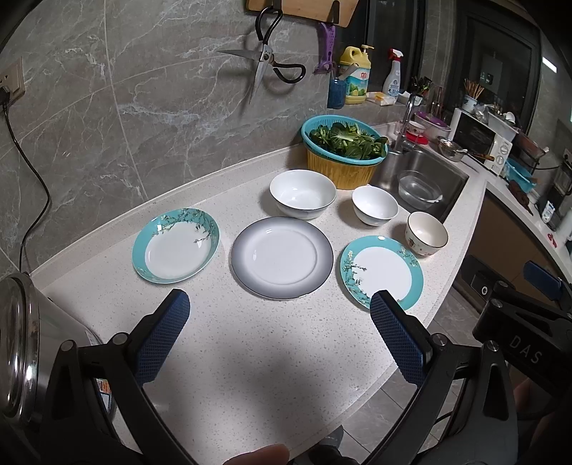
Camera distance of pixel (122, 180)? 35.0 centimeters
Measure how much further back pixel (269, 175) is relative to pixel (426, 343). 54.0 centimeters
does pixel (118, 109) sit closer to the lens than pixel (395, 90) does yes
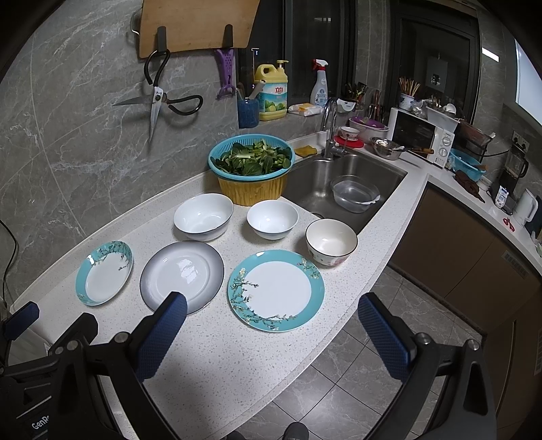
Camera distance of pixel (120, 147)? 36.4 centimeters
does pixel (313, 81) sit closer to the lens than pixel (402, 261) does yes
